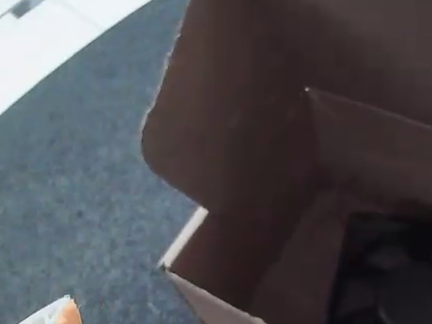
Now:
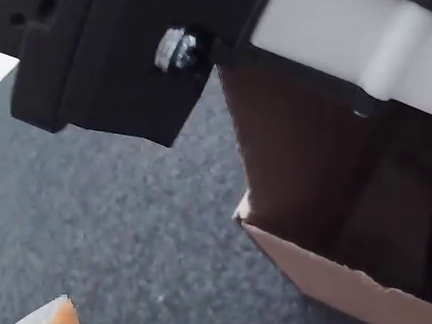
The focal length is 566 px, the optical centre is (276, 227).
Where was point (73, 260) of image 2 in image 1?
out of view
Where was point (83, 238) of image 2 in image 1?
out of view
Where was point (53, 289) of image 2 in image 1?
out of view
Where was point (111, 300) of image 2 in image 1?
out of view
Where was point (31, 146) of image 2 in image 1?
out of view
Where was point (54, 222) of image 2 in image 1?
out of view
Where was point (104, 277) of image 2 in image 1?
out of view
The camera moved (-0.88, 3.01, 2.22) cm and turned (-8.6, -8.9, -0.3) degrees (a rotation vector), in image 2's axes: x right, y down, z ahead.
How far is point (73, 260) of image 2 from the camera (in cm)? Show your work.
In image 1: out of view, so can't triangulate
Depth by eye ≈ 35.0 cm
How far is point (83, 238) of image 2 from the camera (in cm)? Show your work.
In image 1: out of view, so can't triangulate
Depth by eye ≈ 35.5 cm
